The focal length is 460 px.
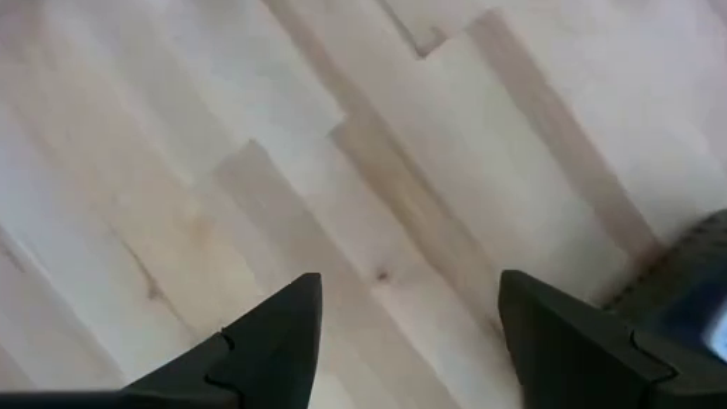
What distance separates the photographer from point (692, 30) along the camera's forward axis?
0.213 m

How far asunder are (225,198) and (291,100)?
0.060 meters

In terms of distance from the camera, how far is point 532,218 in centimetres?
22.5

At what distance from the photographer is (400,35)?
223mm

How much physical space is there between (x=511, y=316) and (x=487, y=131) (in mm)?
143

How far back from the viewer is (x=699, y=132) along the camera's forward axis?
0.216 meters

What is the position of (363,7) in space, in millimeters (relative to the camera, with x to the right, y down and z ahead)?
(0, -94, 223)

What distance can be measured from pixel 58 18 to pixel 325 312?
198mm

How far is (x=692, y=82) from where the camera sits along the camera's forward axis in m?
0.215

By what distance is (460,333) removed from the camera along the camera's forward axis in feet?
0.761

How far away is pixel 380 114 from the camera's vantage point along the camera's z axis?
0.226 metres

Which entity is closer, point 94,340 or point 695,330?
point 695,330

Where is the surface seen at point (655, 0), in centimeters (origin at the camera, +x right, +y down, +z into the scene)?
(13.8, -9.6, 21.3)

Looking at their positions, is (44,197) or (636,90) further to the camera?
(44,197)

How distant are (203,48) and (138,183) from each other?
76 mm

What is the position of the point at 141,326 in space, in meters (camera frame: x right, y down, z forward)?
(-0.118, 0.065, 0.244)

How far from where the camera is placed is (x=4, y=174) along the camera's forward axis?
242mm

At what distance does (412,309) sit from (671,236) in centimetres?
13.4

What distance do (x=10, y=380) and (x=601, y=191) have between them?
329 millimetres

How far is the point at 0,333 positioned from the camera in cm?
25.0

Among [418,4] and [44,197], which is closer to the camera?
[418,4]
